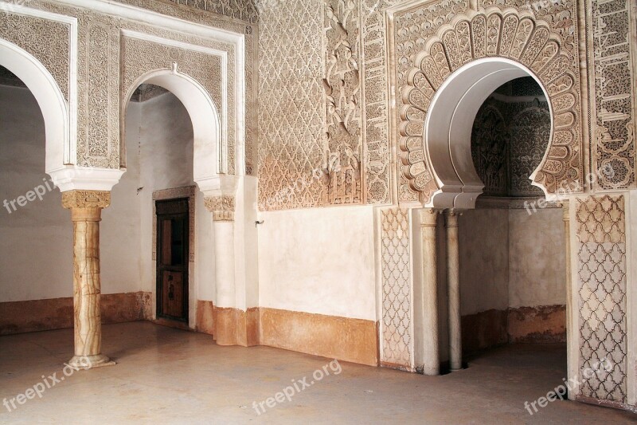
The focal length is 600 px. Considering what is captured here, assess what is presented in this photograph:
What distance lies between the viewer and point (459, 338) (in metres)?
5.80

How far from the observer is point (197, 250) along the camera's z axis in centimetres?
840

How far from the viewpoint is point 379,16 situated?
5.87 meters

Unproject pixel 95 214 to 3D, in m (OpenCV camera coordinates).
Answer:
(-2.30, 0.02, 6.14)

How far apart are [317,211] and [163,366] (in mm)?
2265

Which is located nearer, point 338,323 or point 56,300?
point 338,323

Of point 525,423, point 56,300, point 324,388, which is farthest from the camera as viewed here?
point 56,300

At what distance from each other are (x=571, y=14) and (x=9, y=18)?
491 centimetres

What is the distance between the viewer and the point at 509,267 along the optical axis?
281 inches

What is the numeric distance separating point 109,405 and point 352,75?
3827 millimetres

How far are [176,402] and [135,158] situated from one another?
5.69 m

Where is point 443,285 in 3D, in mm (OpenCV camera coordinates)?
(1228, 709, 5828)

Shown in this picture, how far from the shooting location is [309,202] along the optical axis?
6.55m

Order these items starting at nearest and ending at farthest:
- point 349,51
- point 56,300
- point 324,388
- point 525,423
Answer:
1. point 525,423
2. point 324,388
3. point 349,51
4. point 56,300

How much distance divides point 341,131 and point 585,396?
330 centimetres

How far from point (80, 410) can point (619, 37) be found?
16.1ft

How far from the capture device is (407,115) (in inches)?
221

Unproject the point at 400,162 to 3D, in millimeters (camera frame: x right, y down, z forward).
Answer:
(783, -477, 5656)

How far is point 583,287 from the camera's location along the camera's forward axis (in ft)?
14.6

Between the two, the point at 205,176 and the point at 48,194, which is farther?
the point at 48,194

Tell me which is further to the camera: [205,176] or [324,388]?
[205,176]

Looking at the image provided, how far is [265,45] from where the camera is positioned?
7.23 m

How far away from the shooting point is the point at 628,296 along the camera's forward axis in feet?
13.8
